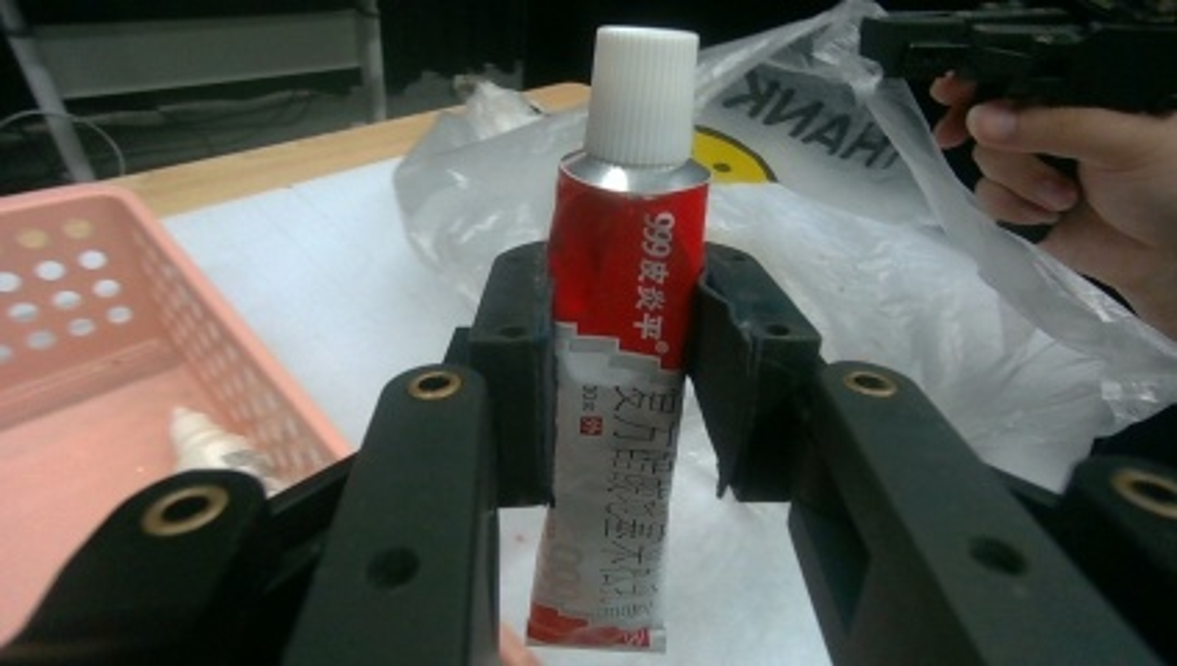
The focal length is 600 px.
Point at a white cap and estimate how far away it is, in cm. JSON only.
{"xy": [639, 131], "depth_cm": 7.7}
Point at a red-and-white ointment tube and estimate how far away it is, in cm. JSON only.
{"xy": [631, 187], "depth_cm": 7.9}
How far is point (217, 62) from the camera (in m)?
1.504
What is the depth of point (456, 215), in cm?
26.6
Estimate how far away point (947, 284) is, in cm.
46.3
